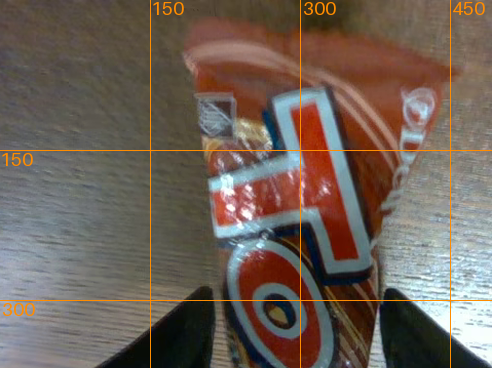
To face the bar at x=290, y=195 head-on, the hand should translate 0 centimeters left and 4 centimeters up.
